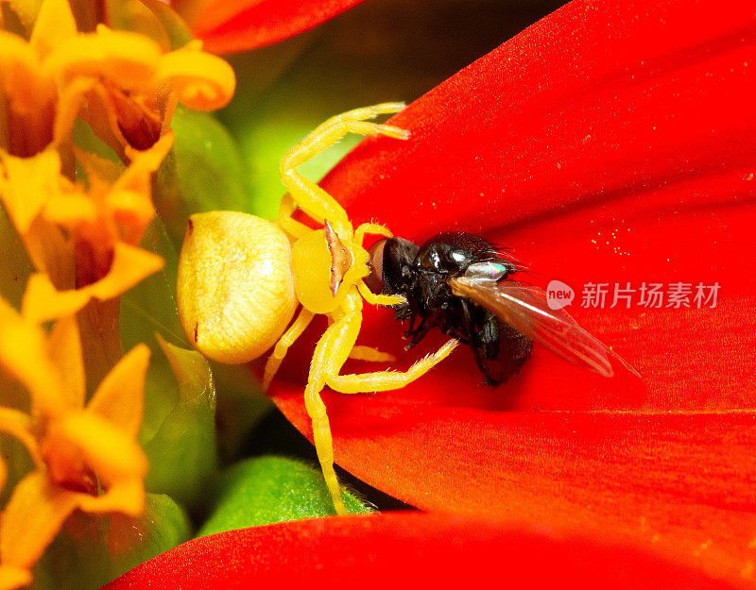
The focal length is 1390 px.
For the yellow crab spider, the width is 0.8 centimeters.
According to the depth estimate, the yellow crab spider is 4.1 centimeters from the camera.
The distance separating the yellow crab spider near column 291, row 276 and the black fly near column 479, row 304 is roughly 0.6 centimeters.
